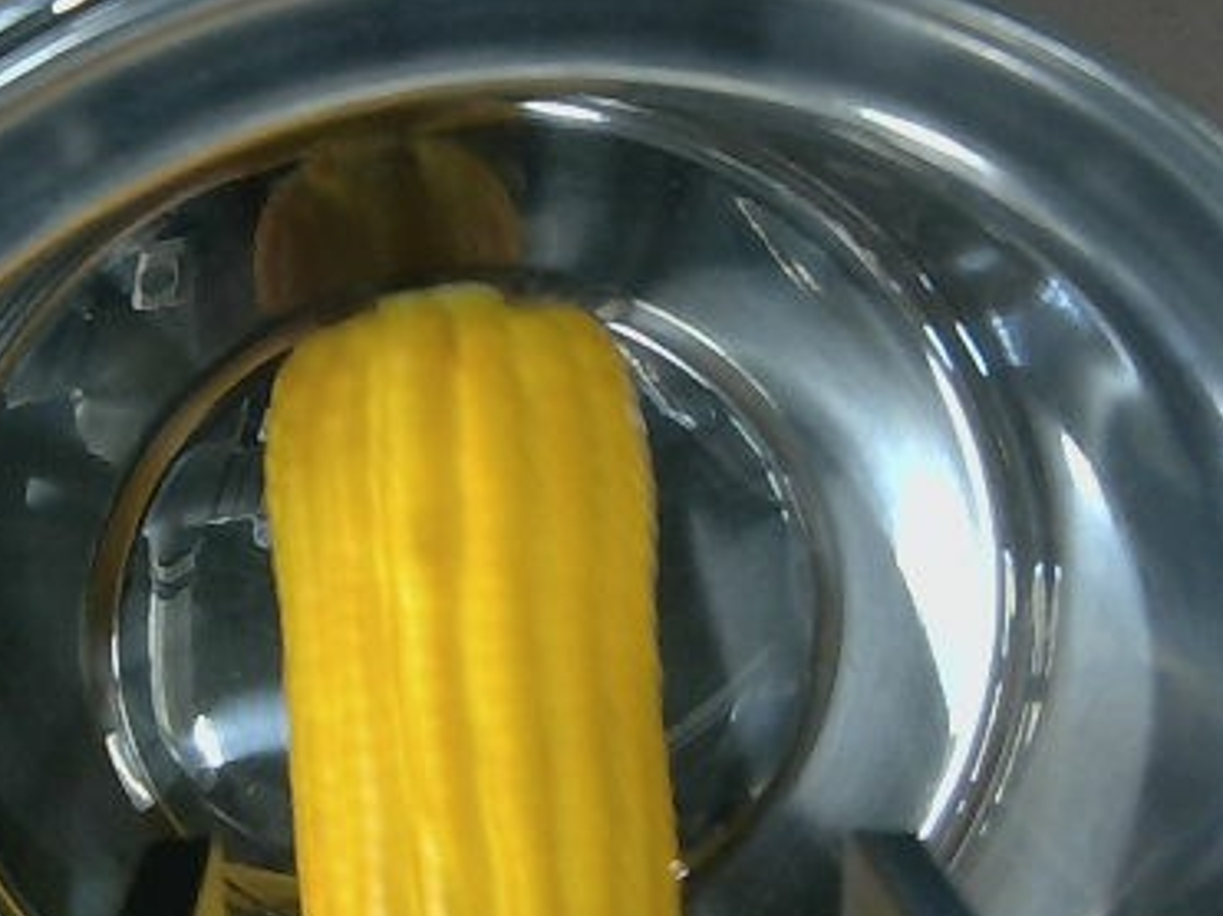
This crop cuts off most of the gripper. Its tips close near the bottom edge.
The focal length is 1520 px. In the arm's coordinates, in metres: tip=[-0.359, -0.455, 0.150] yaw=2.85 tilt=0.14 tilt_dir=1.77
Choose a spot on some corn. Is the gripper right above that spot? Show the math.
Corn: pixel (459, 489)
Spot straight below the gripper: (477, 711)
Gap right in the picture ≈ -0.002 m
Gap up in the picture ≈ 0.030 m
Picture right, in the arm's axes = (cos(yaw), sin(yaw)) = (cos(2.85), sin(2.85)) = (-0.958, 0.287)
Picture up, in the arm's axes = (-sin(yaw), cos(yaw)) = (-0.287, -0.958)
Move = gap right × picture right + gap up × picture up = -0.002 × (-0.958, 0.287) + 0.030 × (-0.287, -0.958) = (-0.007, -0.029) m
Target = tip + move = (-0.359, -0.455) + (-0.007, -0.029) = (-0.366, -0.484) m
Length of the move = √((-0.007)² + (-0.029)²) = 0.030 m
Lined up (within 0.02 m)? 0.030 ≥ 0.02, so no
